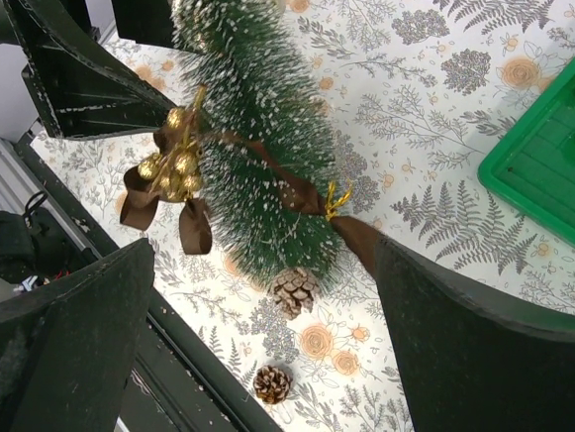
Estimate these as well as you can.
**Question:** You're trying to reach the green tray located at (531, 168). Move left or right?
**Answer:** right

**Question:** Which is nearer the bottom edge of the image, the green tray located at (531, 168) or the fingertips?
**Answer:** the fingertips

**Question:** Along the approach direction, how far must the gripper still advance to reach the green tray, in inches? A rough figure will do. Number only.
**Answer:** 9

